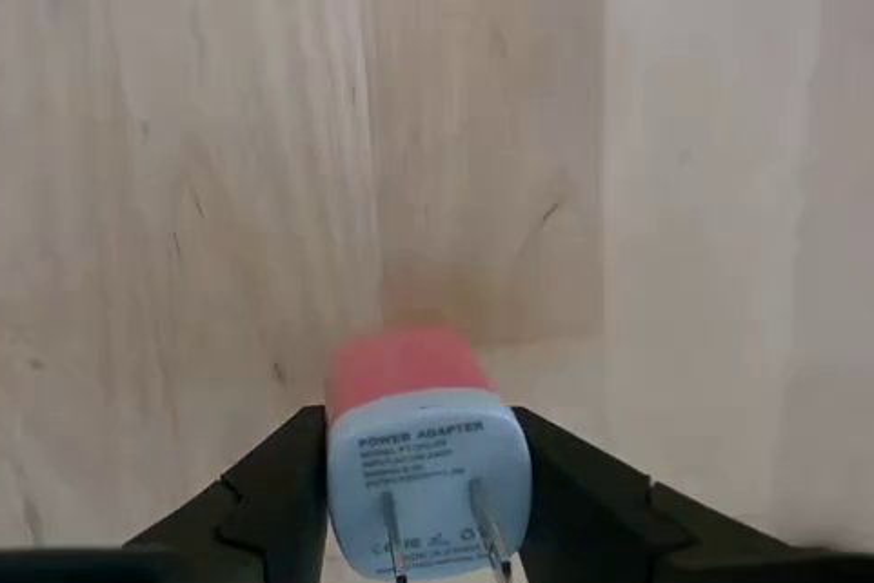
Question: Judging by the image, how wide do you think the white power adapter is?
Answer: ~0.030 m

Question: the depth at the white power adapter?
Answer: ~0.085 m

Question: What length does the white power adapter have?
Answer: ~0.044 m

